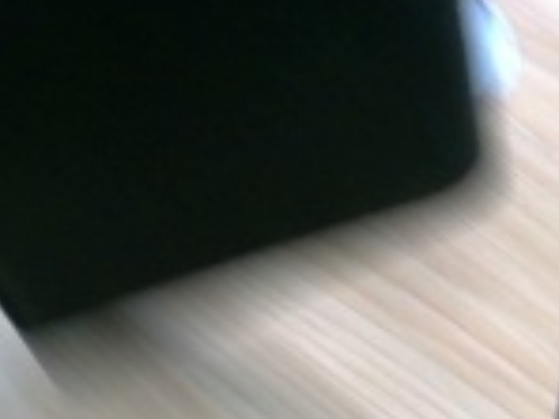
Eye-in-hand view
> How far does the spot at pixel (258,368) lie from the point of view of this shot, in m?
It's roughly 0.205 meters from the lens.
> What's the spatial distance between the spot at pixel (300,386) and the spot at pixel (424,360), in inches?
Close to 1.4 inches.
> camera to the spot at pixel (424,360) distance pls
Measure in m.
0.218 meters or so.
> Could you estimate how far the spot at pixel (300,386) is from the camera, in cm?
Estimated at 20.3 centimeters.
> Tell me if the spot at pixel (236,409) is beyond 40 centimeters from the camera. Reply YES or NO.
NO.
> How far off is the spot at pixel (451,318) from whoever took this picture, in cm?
The spot at pixel (451,318) sits about 23.0 centimeters away.
